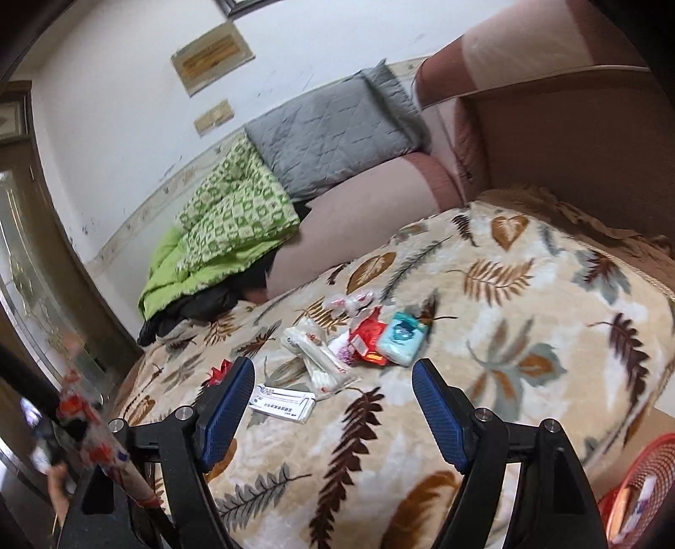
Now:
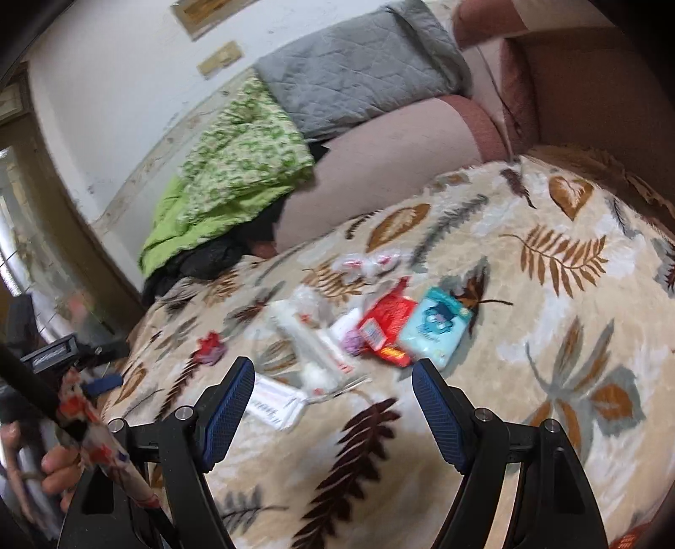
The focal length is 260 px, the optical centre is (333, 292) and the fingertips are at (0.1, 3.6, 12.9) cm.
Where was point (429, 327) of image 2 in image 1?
[397, 336]
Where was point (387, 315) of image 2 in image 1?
[367, 333]
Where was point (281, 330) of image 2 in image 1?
[296, 346]
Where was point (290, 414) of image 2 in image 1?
[303, 409]
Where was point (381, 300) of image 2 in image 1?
[362, 322]
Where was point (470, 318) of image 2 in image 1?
[426, 330]
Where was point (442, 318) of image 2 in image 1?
[406, 330]
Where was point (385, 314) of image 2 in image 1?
[366, 332]
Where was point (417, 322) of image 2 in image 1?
[389, 334]
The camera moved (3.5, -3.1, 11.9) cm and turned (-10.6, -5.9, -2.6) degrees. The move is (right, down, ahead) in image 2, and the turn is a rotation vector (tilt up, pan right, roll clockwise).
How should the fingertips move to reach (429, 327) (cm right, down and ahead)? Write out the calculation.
Match in image 1: (397, 336)
Lens distortion: small
With the camera's turn undone = (397, 336) rotated by (10.6, 5.9, 2.6) degrees = (424, 292)
Disparity in y = 292 - 327 = -35 px
Pixels from centre = 292 - 292 = 0 px
Depth = (focal length * move down - pixels from centre * move ahead) / disparity = (260 * (-3.1) - 0 * 11.9) / (-35) = (-806 - 0) / (-35) = -806 / (-35) = 23.0 cm
Right of the camera ~ 9.1 cm
Down from the camera ~ 3.3 cm
Offset = (right, down, depth) - fingertips = (9.1, 3.3, 23.0) - (0.1, 3.6, 12.9) = (9.0, -0.3, 10.1) cm
If I closed now, would that point be between the fingertips? no
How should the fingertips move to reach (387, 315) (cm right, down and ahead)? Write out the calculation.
Match in image 1: (367, 333)
Lens distortion: small
With the camera's turn undone = (367, 333) rotated by (10.6, 5.9, 2.6) degrees = (393, 287)
Disparity in y = 287 - 315 = -28 px
Pixels from centre = 287 - 292 = -5 px
Depth = (focal length * move down - pixels from centre * move ahead) / disparity = (260 * (-3.1) - (-5) * 11.9) / (-28) = (-806 - (-59.5)) / (-28) = -746.5 / (-28) = 26.7 cm
Right of the camera ~ 5.7 cm
Down from the camera ~ 2.4 cm
Offset = (right, down, depth) - fingertips = (5.7, 2.4, 26.7) - (0.1, 3.6, 12.9) = (5.6, -1.2, 13.8) cm
If I closed now, would that point be between the fingertips? no
